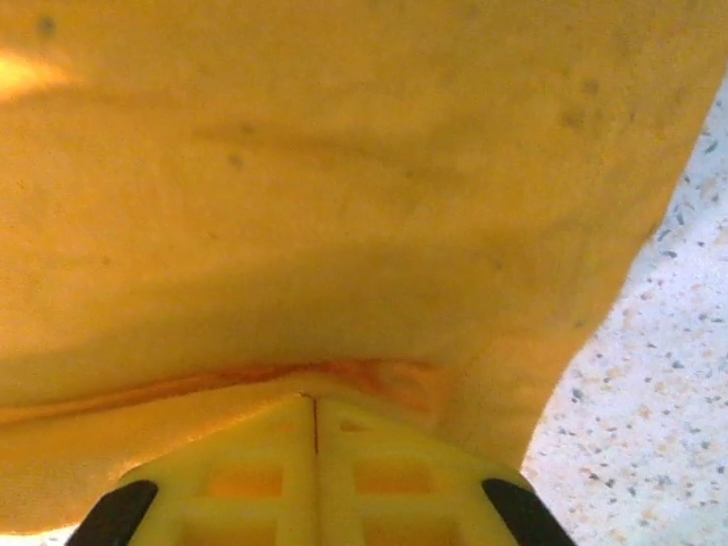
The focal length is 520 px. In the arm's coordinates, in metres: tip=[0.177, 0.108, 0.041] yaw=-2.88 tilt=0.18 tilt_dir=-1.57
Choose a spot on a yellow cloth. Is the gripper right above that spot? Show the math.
Yellow cloth: at (220, 162)
Going straight down, the gripper lands at: (310, 339)
Gap right in the image ≈ -0.018 m
Gap up in the image ≈ 0.043 m
Image right, in the arm's axes = (cos(yaw), sin(yaw)) = (cos(-2.88), sin(-2.88)) = (-0.966, -0.259)
Image up, in the arm's axes = (-sin(yaw), cos(yaw)) = (0.259, -0.966)
Move = gap right * image right + gap up * image up = -0.018 * (-0.966, -0.259) + 0.043 * (0.259, -0.966) = (0.029, -0.037) m
Goal = tip + move = (0.177, 0.108) + (0.029, -0.037) = (0.206, 0.071) m
Distance to move = sqrt(0.029^2 + (-0.037)^2) = 0.047 m
Lined up (within 0.02 m)? 0.047 >= 0.02, so no
